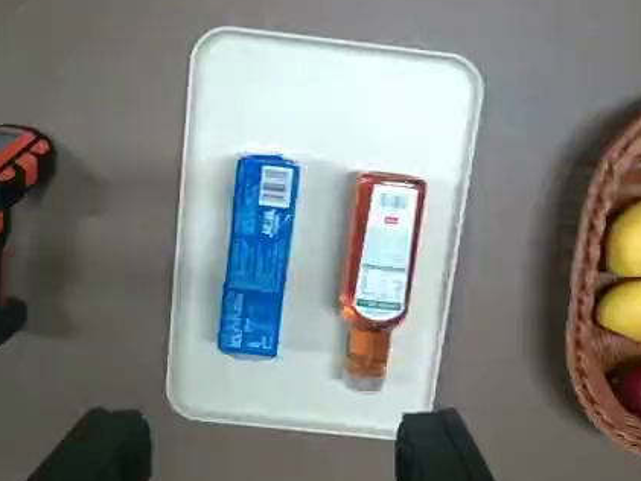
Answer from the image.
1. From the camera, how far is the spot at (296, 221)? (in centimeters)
56.1 centimeters
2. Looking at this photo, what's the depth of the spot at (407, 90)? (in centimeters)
54.1 centimeters
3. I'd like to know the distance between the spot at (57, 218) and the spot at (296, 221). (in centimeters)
22.8 centimeters
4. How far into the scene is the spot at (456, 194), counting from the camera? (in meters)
0.559 meters
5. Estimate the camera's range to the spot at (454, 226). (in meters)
0.565 meters
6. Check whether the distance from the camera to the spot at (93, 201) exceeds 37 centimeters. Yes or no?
yes
